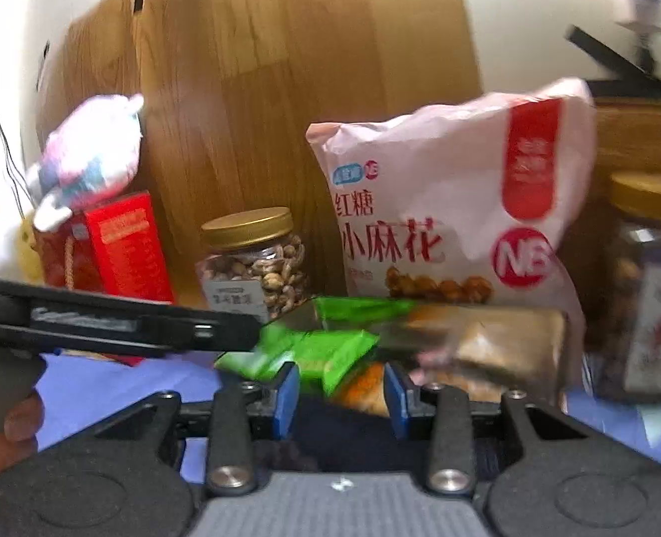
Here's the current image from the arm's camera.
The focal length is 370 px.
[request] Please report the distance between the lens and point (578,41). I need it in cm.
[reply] Close to 22.1 centimetres.
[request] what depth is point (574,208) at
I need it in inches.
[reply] I'd estimate 8.4 inches.
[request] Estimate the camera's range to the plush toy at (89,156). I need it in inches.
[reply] Depth: 13.3 inches.
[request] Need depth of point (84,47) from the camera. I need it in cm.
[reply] Roughly 42.1 centimetres.
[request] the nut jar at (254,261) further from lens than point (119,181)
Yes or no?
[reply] no
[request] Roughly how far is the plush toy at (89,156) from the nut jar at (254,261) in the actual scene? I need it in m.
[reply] 0.236 metres
